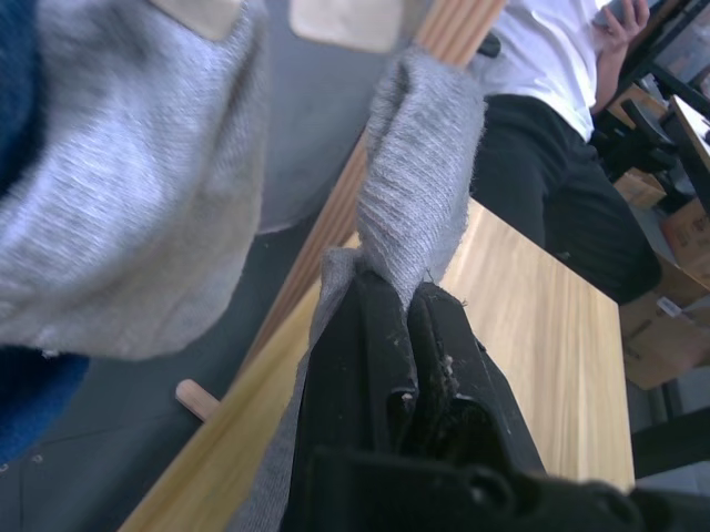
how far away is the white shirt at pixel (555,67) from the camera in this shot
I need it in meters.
0.892
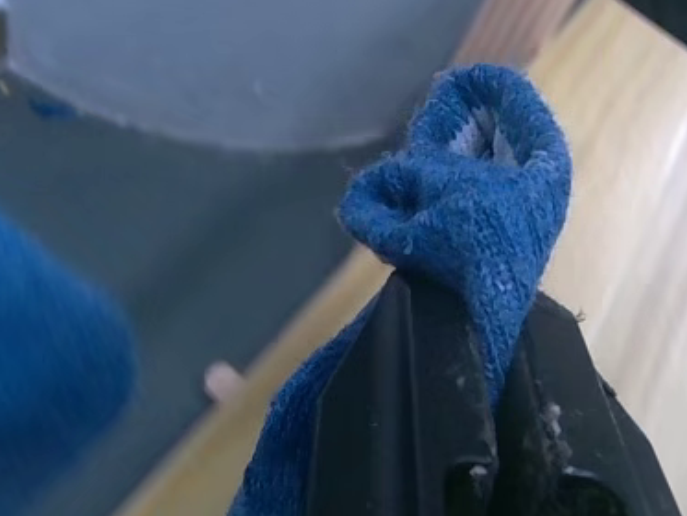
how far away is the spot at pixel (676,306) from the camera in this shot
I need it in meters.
0.294
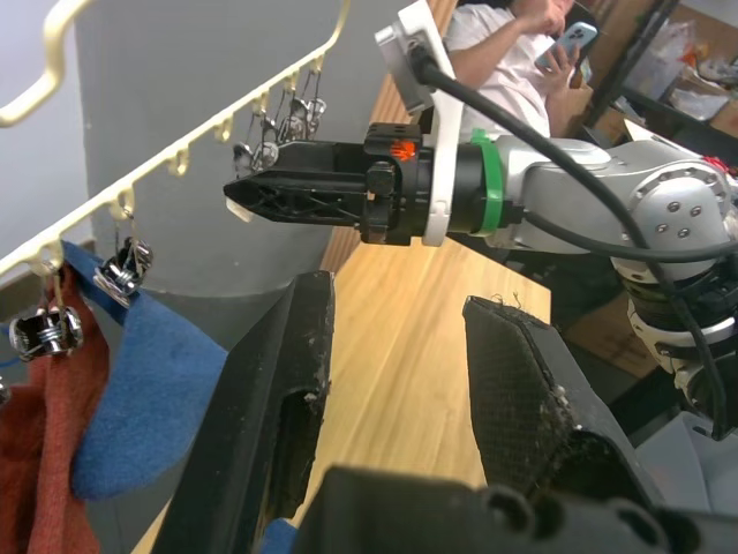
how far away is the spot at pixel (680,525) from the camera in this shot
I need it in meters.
0.048
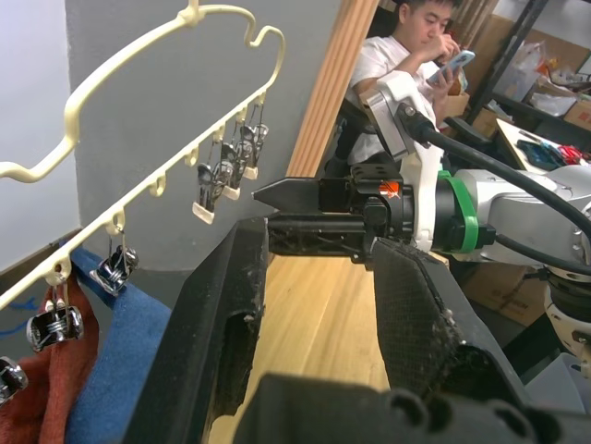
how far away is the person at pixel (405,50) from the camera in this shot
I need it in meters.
1.065
